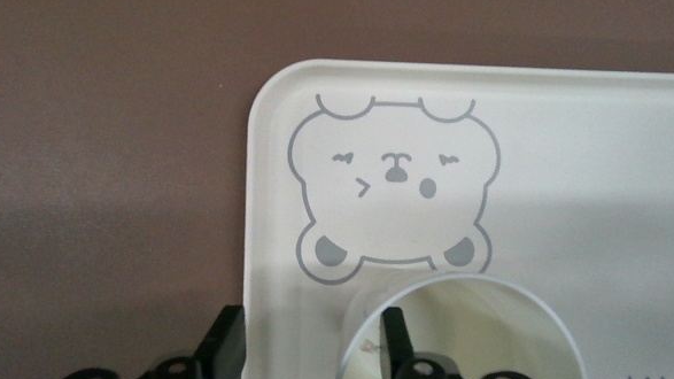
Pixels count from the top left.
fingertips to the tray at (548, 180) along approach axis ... 0.060 m
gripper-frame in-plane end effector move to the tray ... right 0.114 m / up 0.055 m
